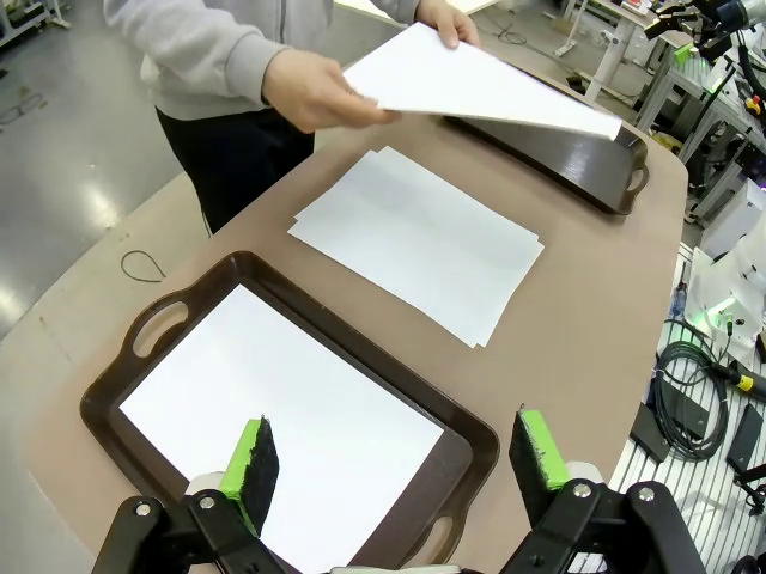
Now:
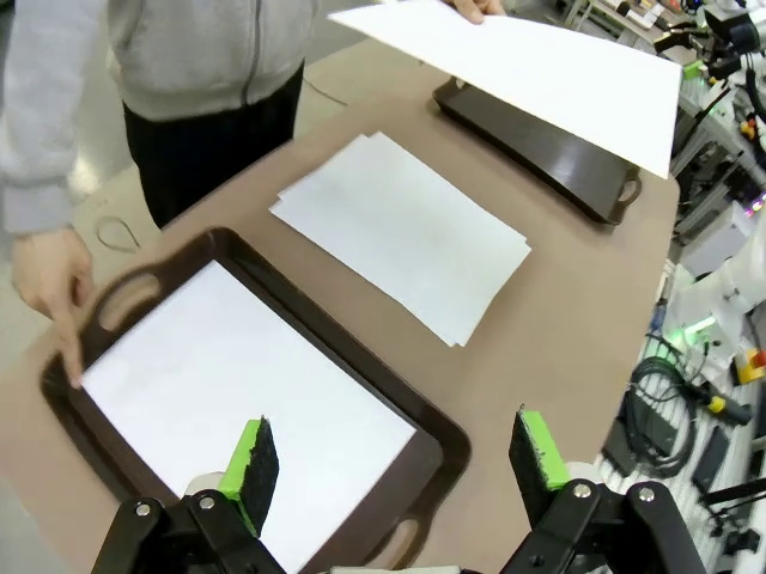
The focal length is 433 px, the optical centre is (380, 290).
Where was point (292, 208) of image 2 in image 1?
[308, 227]
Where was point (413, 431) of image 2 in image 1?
[441, 431]
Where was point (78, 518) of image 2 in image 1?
hidden
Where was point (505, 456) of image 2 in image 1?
hidden
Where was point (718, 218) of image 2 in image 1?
[734, 197]
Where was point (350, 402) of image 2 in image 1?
[378, 408]
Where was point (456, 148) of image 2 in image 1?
[463, 155]
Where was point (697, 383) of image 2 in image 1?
[724, 363]
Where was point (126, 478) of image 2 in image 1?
[167, 496]
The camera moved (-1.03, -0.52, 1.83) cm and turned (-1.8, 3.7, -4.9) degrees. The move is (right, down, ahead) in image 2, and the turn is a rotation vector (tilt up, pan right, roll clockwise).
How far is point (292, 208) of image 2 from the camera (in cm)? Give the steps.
Match in image 1: (308, 227)
Lens distortion: small
With the camera's turn undone = (308, 227) rotated by (1.8, -3.7, 4.9) degrees = (285, 205)
Disparity in x = 285 - 292 = -7 px, too small to triangulate
Depth ≈ 54.6 cm
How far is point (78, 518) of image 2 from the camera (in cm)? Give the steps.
Match in image 1: hidden, so can't triangulate
Depth ≈ 31.5 cm
